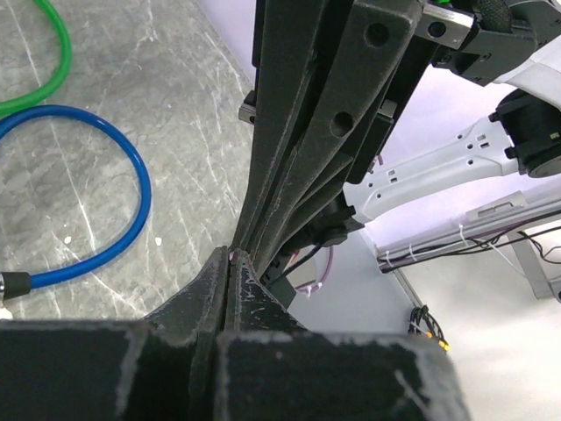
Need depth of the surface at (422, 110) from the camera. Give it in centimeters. Roughly 72.4 cm.
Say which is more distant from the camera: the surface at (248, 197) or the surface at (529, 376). The surface at (529, 376).
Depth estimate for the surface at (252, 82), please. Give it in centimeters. Roughly 76.1 cm.
